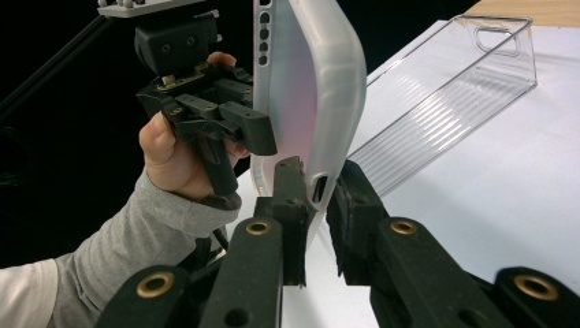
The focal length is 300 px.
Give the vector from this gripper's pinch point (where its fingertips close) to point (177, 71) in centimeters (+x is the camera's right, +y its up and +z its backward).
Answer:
(-9.9, 8.0, -12.4)

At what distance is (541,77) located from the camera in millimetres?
309

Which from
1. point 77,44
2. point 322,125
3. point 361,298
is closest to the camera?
point 322,125

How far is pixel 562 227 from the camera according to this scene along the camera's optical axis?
0.212m

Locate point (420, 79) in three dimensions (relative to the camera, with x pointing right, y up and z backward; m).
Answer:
(0.189, 0.120, -0.427)

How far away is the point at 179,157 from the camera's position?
0.263 meters

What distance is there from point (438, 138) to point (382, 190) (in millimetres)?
87

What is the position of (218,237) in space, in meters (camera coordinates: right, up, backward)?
(-0.102, -0.106, -0.427)

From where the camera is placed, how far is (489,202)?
0.833 feet

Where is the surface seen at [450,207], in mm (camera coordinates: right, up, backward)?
(148, -40, -272)

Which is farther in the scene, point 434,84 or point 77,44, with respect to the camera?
point 77,44

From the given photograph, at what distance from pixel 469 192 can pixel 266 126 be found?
0.679ft

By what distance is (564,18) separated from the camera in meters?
0.373

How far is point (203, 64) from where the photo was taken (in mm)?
244

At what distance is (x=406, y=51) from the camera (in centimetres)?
50.4

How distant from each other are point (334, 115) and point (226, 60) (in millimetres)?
205

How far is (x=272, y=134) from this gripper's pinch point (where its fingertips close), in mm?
76

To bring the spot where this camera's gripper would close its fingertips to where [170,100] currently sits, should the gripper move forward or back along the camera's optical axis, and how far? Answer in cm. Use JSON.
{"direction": "forward", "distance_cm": 10.7}

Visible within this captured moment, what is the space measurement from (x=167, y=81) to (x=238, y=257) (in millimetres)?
210

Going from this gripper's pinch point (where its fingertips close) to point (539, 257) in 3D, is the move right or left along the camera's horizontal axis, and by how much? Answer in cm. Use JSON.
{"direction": "right", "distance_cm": 16.7}

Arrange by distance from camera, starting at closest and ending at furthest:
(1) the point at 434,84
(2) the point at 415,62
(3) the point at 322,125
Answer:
(3) the point at 322,125 → (1) the point at 434,84 → (2) the point at 415,62

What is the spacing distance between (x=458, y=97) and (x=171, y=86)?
0.322 metres

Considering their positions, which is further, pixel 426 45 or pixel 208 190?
pixel 426 45

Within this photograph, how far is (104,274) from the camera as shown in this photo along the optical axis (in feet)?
1.132

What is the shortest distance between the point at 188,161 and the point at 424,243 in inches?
9.49

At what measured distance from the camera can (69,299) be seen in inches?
14.13

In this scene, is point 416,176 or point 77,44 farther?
point 77,44
